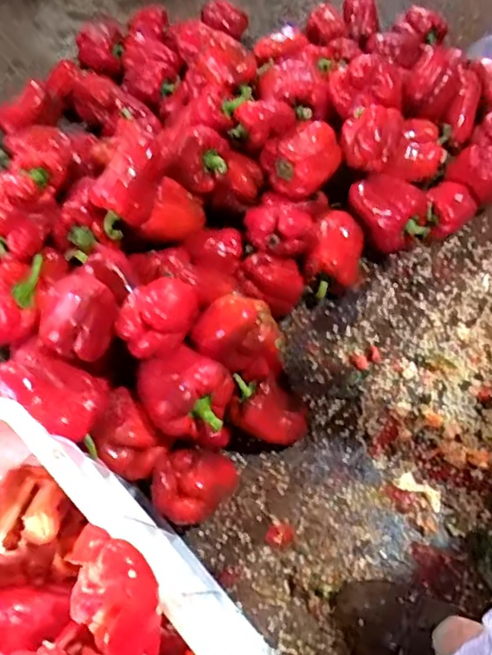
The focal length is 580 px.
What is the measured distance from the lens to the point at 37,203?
72.1 centimetres

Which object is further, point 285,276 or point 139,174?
point 285,276

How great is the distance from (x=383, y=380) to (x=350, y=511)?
17.7 centimetres

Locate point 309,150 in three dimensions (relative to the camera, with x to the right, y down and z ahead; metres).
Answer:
(0.089, -0.248, 0.808)

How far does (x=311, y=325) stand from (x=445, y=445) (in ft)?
0.774

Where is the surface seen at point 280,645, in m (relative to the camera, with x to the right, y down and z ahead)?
(0.038, 0.347, 0.642)

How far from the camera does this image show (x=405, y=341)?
2.632 ft

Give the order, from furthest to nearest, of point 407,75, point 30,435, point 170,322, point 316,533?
point 407,75, point 316,533, point 170,322, point 30,435

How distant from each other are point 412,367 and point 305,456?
190 mm

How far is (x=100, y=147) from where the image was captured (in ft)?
2.705

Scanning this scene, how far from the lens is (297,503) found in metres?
0.711

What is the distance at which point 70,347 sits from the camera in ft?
2.028

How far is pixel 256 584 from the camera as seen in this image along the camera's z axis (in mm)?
672

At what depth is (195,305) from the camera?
66.5 cm

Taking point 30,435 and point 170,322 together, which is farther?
point 170,322

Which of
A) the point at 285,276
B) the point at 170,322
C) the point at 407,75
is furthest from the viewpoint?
the point at 407,75

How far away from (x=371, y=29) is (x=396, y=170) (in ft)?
1.207

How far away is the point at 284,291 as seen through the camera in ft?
2.552

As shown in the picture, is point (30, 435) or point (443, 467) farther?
point (443, 467)

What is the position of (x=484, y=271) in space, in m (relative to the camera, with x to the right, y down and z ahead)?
(0.349, -0.082, 0.849)

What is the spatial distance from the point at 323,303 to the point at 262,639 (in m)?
0.428

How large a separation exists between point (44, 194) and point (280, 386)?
398 mm

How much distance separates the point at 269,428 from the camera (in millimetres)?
698
